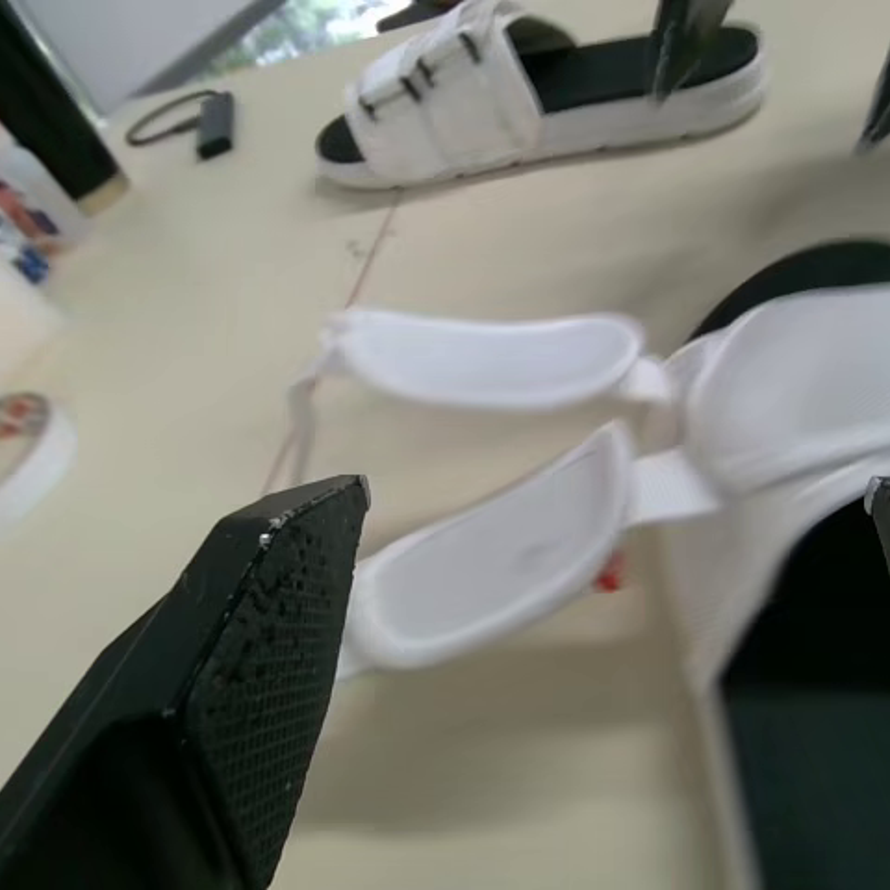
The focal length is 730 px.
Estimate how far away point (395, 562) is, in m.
0.177
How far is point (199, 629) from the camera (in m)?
0.061
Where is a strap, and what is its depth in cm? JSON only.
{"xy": [447, 102], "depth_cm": 36.6}
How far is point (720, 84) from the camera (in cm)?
34.5
